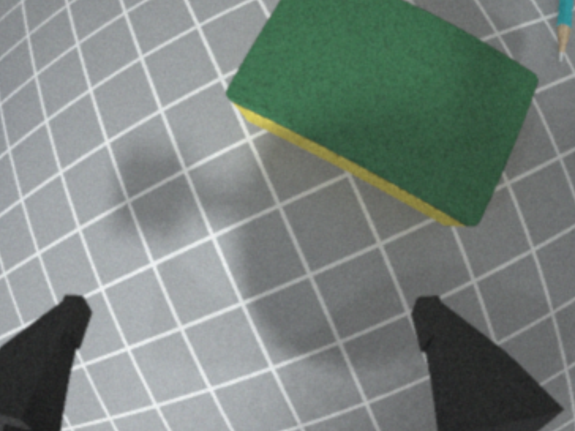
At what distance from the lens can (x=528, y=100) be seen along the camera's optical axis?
0.370 ft

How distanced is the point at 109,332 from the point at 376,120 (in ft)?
0.471

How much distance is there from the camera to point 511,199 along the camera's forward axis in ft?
0.474

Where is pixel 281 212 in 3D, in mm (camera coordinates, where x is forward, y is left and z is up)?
(155, 2, 1)

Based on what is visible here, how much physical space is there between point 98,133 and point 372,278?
135 mm

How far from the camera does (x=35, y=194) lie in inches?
6.71

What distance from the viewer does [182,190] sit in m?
0.161

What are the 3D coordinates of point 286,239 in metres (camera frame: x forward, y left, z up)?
(0.155, 0.000, -0.009)

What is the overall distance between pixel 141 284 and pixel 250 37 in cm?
11.6

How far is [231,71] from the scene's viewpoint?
159mm

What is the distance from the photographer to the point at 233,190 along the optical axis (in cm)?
15.8

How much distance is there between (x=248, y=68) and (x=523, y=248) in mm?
127

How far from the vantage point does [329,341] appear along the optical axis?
152 mm

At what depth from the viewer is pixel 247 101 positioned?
0.407ft

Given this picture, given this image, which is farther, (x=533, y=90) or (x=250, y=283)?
(x=250, y=283)

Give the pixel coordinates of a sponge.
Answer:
(386,93)
